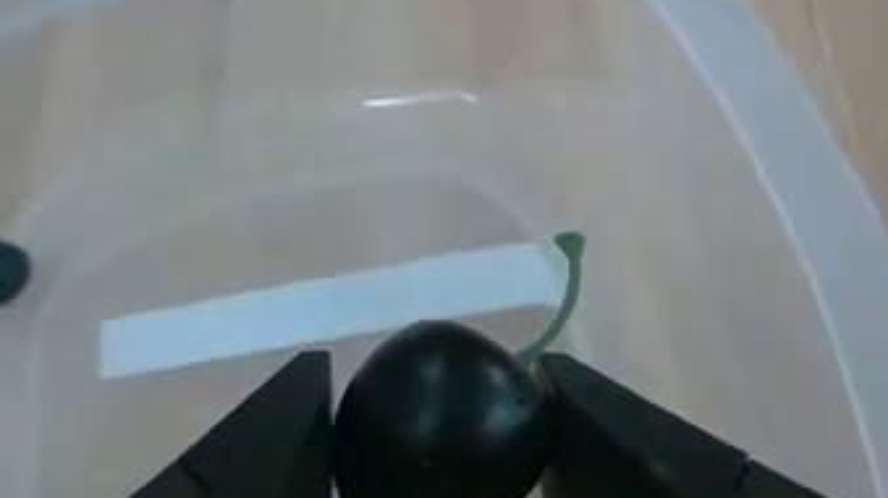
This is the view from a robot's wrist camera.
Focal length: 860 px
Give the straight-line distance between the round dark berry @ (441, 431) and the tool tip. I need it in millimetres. 14 millimetres
